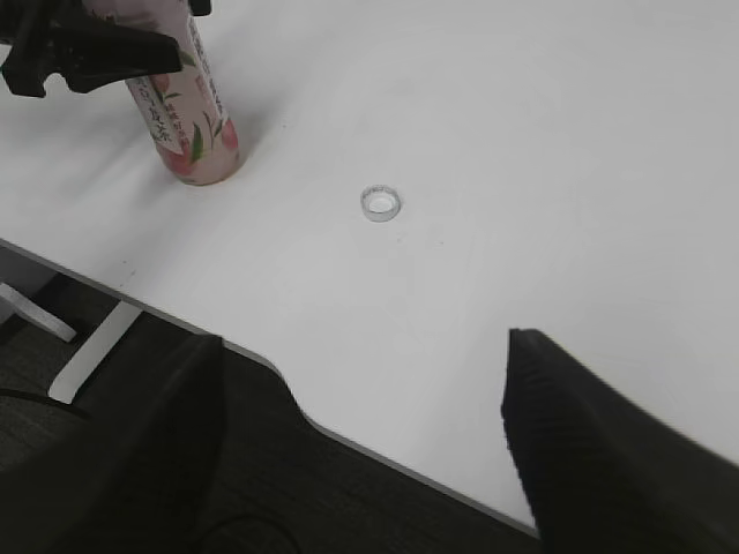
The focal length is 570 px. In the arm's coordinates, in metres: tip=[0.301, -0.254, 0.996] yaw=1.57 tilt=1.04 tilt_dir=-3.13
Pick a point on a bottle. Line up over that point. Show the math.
Bottle: pixel (174, 104)
Where the gripper would land: (367, 545)
Offset right in the picture ≈ -0.129 m
Offset up in the picture ≈ 0.265 m
Picture right, in the arm's axes = (cos(yaw), sin(yaw)) = (cos(1.57), sin(1.57)) = (0.001, 1.000)
Picture up, in the arm's axes = (-sin(yaw), cos(yaw)) = (-1.000, 0.001)
Move = offset right × picture right + offset up × picture up = -0.129 × (0.001, 1.000) + 0.265 × (-1.000, 0.001) = (-0.265, -0.129) m
Goal = tip + move = (0.301, -0.254) + (-0.265, -0.129) = (0.036, -0.383) m
Length of the move = √((-0.265)² + (-0.129)²) = 0.295 m
Lined up already (within 0.02 m)? 0.295 ≥ 0.02, so no
